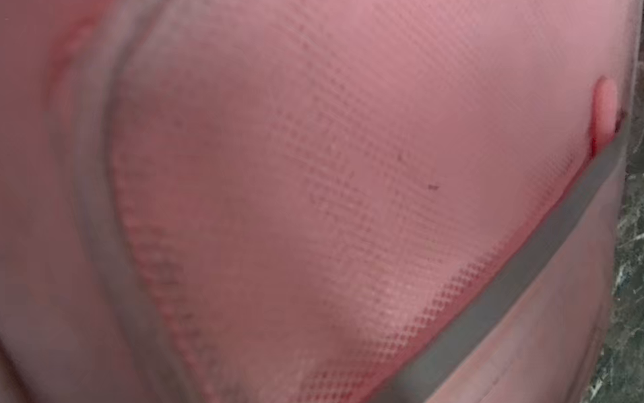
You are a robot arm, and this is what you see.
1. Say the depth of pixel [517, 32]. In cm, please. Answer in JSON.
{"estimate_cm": 12.5}
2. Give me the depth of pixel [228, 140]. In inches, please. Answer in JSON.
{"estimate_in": 3.0}
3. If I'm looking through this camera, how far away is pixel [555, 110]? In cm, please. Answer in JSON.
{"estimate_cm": 14.6}
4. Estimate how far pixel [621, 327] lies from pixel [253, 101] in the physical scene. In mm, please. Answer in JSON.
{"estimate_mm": 451}
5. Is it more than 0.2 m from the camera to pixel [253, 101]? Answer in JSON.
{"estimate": false}
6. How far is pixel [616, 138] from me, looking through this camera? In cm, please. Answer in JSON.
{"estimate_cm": 16.9}
